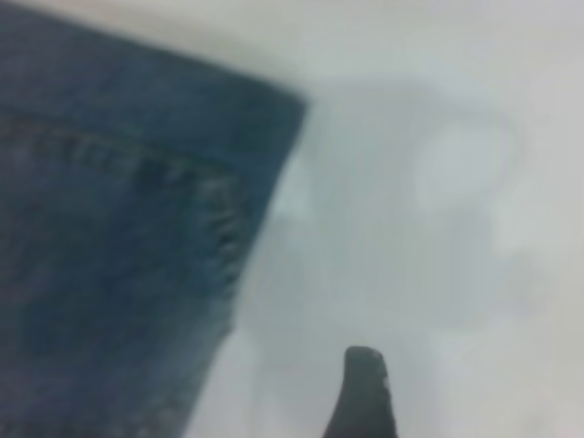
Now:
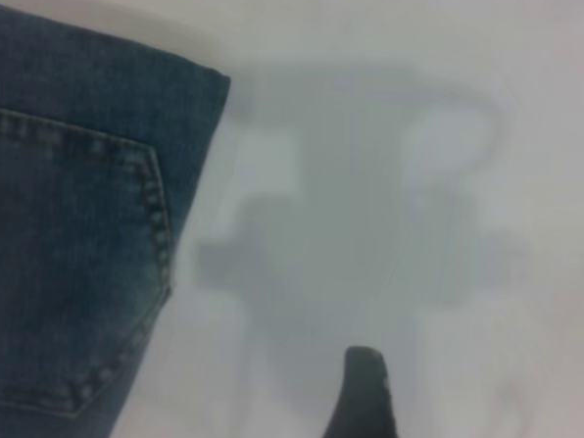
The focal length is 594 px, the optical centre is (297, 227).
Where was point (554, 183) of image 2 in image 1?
out of view
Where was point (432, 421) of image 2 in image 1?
out of view
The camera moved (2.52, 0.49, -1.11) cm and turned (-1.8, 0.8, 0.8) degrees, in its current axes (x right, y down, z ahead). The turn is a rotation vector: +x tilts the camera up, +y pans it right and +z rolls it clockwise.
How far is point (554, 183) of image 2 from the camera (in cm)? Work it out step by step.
Match in image 1: out of view, so can't triangulate
Estimated depth: about 29.6 cm
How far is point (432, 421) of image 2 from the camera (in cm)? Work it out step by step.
Match in image 1: out of view, so can't triangulate
Estimated depth: about 30.7 cm
